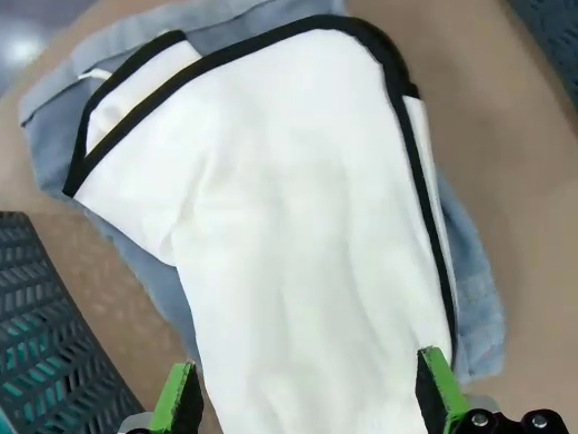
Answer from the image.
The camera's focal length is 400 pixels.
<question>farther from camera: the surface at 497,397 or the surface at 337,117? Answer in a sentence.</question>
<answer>The surface at 497,397 is the farther one.</answer>
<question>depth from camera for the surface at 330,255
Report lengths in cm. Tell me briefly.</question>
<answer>Depth: 21.5 cm.</answer>
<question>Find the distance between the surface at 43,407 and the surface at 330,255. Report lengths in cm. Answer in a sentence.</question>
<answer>I get 20.1 cm.</answer>
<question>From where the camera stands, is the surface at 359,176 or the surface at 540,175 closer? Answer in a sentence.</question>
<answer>The surface at 359,176 is in front.</answer>
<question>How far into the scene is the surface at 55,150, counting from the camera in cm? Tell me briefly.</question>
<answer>Looks like 25.4 cm.</answer>
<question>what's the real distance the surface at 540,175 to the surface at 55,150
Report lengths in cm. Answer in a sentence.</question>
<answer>The distance is about 35.1 cm.</answer>
